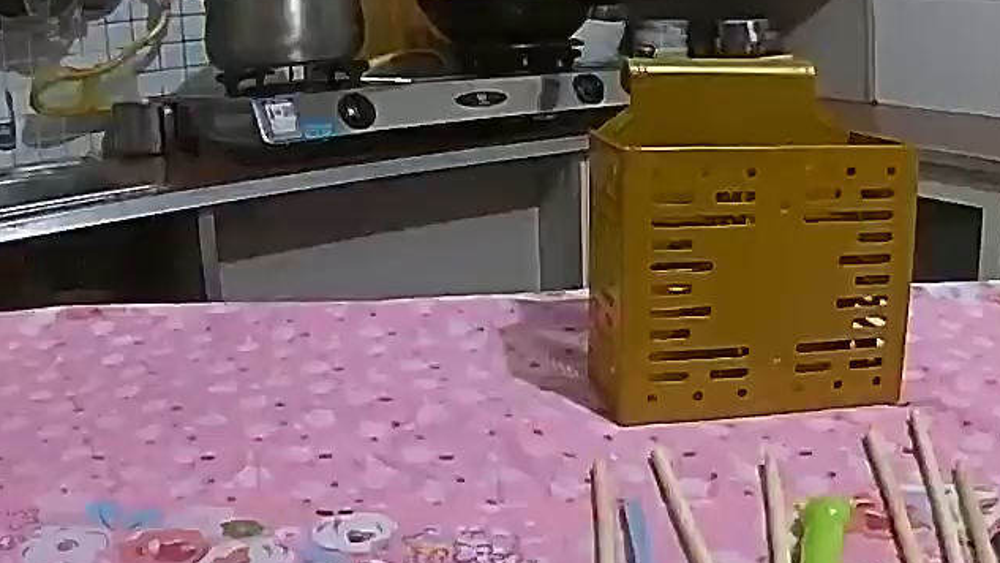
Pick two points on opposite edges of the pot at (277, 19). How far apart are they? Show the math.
True size ≈ 23.8 cm
Edge pixels: (204, 32), (361, 6)
Size in the image = sqrt((361 - 204)^2 + (32 - 6)^2) = 159 px
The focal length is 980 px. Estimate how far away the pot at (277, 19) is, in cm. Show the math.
Depth = focal length * true size / size in the image = 980 * 23.8 / 159 = 146.7 cm
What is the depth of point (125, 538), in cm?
35.6
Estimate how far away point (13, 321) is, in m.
0.629
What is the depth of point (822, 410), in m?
0.447
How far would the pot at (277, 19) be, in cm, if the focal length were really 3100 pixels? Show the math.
Depth = focal length * true size / size in the image = 3100 * 23.8 / 159 = 464.0 cm
